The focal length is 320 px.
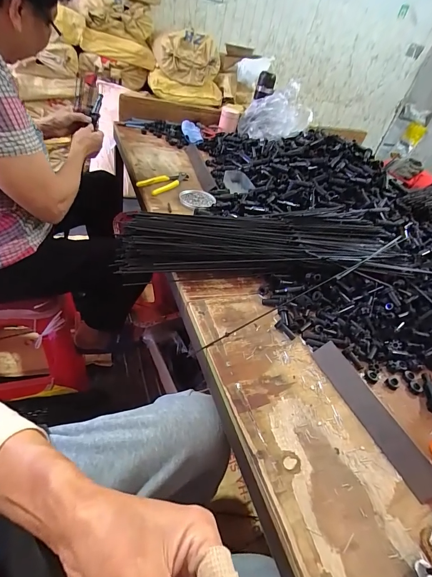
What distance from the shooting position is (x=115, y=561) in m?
0.178

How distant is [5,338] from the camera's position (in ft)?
4.039

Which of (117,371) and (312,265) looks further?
(117,371)

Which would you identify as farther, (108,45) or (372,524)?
(108,45)

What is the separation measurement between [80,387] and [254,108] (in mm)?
1119

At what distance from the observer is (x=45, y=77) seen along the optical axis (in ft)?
6.001

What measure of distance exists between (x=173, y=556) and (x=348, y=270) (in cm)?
52.1

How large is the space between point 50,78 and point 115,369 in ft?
5.614

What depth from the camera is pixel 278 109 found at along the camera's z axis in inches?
42.53

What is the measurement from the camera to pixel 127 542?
0.183m

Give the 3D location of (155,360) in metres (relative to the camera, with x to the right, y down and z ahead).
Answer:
(-0.210, 0.248, 1.112)

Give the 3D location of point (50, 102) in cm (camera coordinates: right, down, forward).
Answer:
(-100.1, -112.9, 195.5)

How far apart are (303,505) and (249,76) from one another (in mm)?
2219

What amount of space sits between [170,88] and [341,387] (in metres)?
2.130

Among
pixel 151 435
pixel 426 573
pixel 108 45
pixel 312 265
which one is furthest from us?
pixel 108 45

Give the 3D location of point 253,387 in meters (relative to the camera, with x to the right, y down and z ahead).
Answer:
(0.052, 0.136, 0.446)

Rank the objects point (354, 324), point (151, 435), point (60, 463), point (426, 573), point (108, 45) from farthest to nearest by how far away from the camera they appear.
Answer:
point (108, 45) > point (354, 324) > point (151, 435) > point (426, 573) > point (60, 463)

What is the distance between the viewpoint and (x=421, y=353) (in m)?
0.540

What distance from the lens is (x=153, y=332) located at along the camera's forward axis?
1120 millimetres

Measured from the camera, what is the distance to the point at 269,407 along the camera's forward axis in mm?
427

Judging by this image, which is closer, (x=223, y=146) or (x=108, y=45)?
(x=223, y=146)

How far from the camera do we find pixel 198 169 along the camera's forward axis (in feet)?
3.142

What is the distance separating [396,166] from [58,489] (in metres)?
1.426
